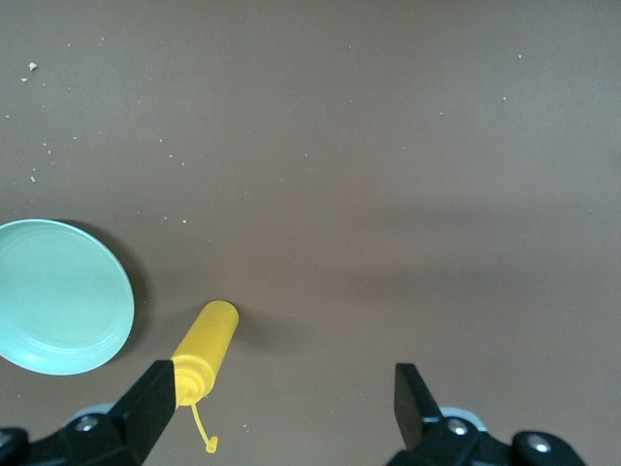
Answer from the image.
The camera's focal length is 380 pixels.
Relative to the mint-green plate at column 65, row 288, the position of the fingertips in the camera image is lower.
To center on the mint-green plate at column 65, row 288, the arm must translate left.
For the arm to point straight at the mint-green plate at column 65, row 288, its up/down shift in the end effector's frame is 1.6 inches down.
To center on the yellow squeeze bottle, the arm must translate left.
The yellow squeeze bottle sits 13.7 inches from the camera.
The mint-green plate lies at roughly 18.1 inches from the camera.
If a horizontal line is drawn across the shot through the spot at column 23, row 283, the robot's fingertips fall below it.
